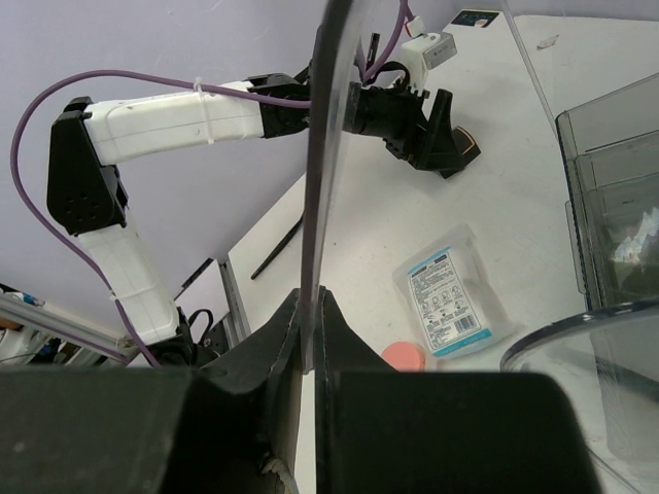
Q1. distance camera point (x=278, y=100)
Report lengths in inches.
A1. Roughly 17.4 in from the viewpoint.

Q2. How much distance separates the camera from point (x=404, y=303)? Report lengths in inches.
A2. 20.2 in.

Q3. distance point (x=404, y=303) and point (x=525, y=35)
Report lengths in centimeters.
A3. Around 47.7 cm, point to point.

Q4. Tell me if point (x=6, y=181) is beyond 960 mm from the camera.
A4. No

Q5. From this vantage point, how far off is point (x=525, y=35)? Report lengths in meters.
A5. It's roughly 0.632 m from the lens.

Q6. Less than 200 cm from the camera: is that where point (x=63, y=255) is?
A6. Yes

